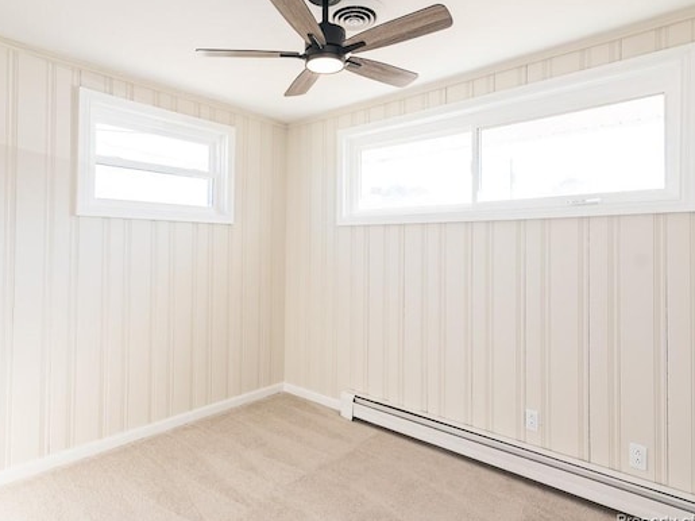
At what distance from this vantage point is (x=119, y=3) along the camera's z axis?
2.01 meters

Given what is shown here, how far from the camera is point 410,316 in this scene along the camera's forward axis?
3209mm

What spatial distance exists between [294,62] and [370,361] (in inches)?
86.4

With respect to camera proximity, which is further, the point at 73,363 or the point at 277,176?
the point at 277,176

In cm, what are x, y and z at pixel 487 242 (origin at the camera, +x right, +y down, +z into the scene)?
(88, -12, 284)

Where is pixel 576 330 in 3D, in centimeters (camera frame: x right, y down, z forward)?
(126, 38, 252)

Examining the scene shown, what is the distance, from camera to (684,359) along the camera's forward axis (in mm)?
2220

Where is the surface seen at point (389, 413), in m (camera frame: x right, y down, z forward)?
(0.29, 1.09, 3.21)

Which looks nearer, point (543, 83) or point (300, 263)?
point (543, 83)

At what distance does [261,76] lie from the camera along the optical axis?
2871 millimetres

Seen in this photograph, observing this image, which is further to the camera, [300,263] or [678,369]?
[300,263]

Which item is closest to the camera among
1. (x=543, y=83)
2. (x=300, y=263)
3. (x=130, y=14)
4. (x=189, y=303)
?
(x=130, y=14)

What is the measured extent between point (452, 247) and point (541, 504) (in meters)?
1.51

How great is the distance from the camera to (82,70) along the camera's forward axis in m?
2.66

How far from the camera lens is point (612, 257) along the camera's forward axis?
240 centimetres

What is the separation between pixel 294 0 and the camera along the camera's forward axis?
152cm

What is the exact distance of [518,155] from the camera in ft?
9.18

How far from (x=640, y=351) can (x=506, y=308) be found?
2.27 ft

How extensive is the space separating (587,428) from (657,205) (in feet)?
4.04

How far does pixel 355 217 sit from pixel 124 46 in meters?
1.92

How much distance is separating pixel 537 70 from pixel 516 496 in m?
2.39

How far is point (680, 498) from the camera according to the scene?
7.20 ft

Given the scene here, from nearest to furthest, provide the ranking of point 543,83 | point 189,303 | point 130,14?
point 130,14
point 543,83
point 189,303
